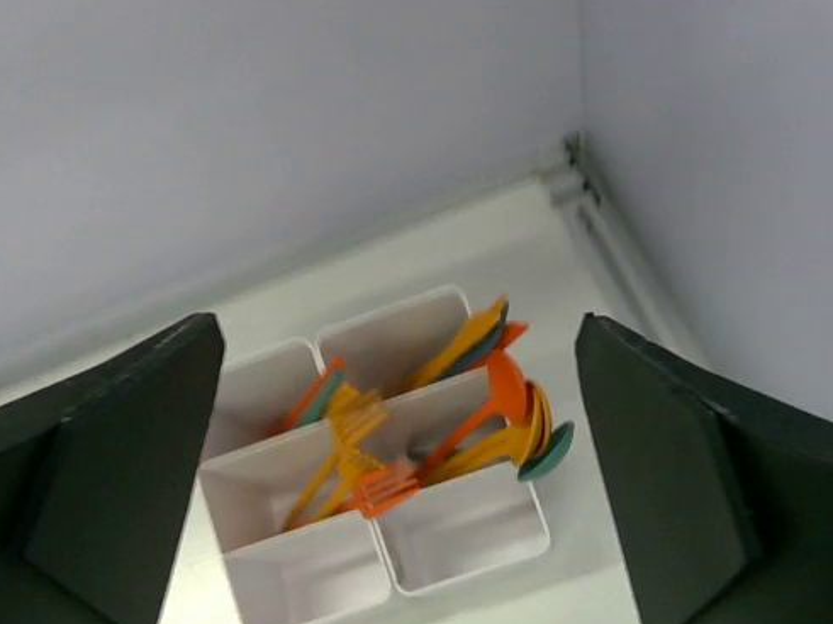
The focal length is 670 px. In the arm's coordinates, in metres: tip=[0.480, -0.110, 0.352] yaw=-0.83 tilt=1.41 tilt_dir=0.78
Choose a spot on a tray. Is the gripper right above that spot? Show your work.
Tray: pixel (397, 329)
Going straight down, the gripper lands at: (525, 539)
Gap right in the picture ≈ -0.062 m
Gap up in the picture ≈ 0.113 m
Picture right, in the arm's axes = (cos(yaw), sin(yaw)) = (cos(-0.83), sin(-0.83)) = (0.675, -0.738)
Picture up, in the arm's axes = (-sin(yaw), cos(yaw)) = (0.738, 0.675)
Move = gap right · picture right + gap up · picture up = -0.062 · (0.675, -0.738) + 0.113 · (0.738, 0.675) = (0.042, 0.122) m
Goal = tip + move = (0.480, -0.110) + (0.042, 0.122) = (0.522, 0.012) m
Length of the move = √(0.042² + 0.122²) = 0.129 m
Lined up (within 0.02 m)? 0.129 ≥ 0.02, so no
